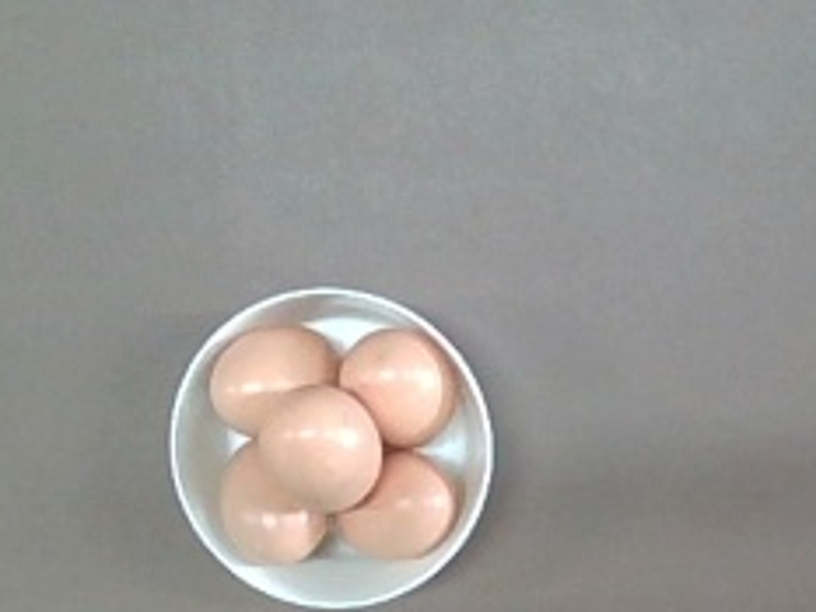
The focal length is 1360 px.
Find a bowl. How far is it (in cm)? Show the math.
Position in the image: (334, 575)
Edges: (169, 447), (492, 447)
Apparent size = 492 - 169 = 323 px
Actual size: about 12.2 cm
Distance = focal length * actual size / apparent size = 1360 * 12.2 / 323 = 51.4 cm
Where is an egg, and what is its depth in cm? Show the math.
Position in the image: (281, 361)
Edges: (214, 407), (318, 337)
Apparent size = sqrt((318 - 214)^2 + (407 - 337)^2) = 125 px
Actual size: about 4.6 cm
Distance = focal length * actual size / apparent size = 1360 * 4.6 / 125 = 50.0 cm
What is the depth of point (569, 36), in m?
0.517
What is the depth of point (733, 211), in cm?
52.7
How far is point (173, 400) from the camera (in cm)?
54.5
